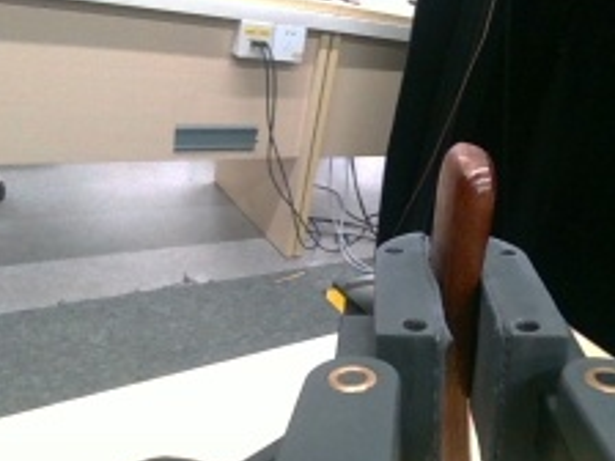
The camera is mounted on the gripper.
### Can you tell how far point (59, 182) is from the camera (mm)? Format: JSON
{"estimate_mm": 1988}

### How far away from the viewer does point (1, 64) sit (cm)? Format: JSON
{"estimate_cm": 123.5}

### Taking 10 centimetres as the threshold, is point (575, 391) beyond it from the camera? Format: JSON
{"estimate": false}

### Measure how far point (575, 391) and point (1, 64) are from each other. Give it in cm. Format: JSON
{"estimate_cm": 136.1}

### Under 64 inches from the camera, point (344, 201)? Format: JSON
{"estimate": false}

